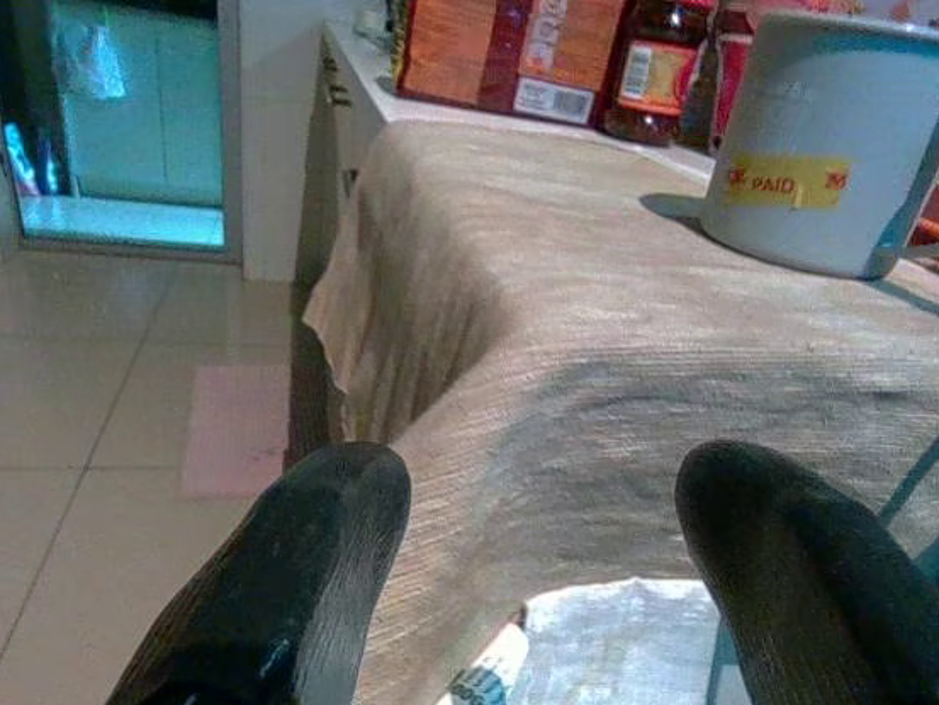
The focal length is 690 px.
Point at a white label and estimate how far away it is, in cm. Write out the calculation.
Location: (540, 97)
Opposite edges: (517, 93), (590, 109)
Span in pixels = sqrt((590 - 517)**2 + (109 - 93)**2) = 75 px
Real span ~ 6.7 cm
Distance = focal length * real span / span in pixels = 690 * 6.7 / 75 = 61.6 cm
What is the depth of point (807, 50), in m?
0.24
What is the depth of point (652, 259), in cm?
24.6
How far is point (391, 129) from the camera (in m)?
0.42
